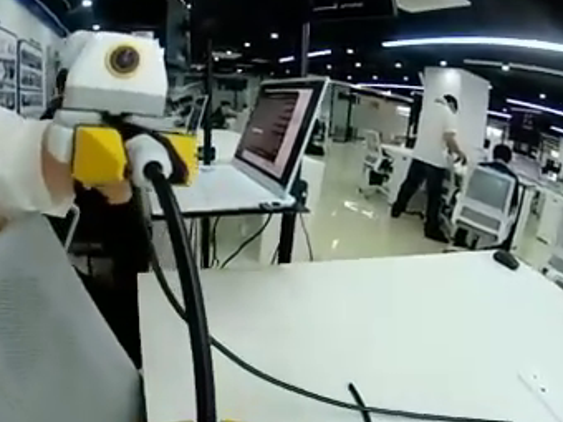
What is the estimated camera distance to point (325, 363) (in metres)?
0.450

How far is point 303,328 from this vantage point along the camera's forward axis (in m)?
0.526

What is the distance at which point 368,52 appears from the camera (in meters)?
5.472

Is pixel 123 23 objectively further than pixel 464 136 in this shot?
No

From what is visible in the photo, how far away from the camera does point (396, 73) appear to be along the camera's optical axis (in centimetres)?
570.0

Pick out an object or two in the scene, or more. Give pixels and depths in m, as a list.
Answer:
- open laptop (275, 131): 0.746 m

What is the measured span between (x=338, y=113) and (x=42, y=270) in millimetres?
5962

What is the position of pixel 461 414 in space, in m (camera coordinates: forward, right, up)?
(0.369, 0.260, -0.254)

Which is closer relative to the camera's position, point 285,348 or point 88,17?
point 285,348

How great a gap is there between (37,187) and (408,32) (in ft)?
18.083

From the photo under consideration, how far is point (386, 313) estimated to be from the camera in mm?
597

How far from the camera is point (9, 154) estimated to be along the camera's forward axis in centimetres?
23.5

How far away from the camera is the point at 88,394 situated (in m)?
0.259

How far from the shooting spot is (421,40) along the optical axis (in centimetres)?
458.5

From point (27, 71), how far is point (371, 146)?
4289 mm

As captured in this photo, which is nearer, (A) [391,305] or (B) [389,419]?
(B) [389,419]

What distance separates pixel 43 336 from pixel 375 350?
17.66 inches

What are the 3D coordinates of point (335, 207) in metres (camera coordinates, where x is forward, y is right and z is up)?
(4.130, 0.641, 0.050)
